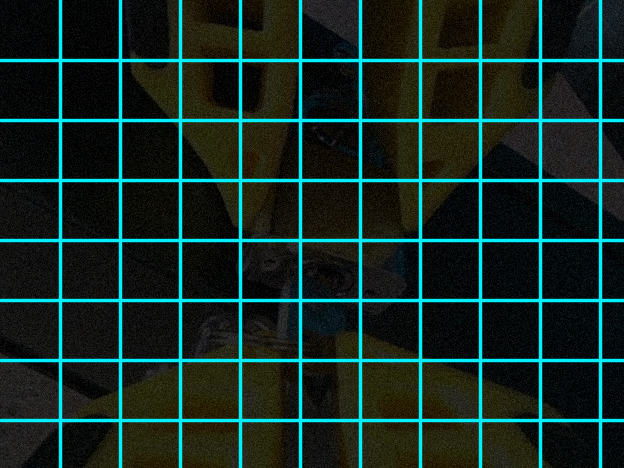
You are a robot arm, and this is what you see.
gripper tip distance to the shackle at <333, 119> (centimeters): 5.1
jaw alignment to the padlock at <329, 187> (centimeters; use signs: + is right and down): (0.4, -2.3)
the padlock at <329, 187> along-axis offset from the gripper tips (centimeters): 2.0
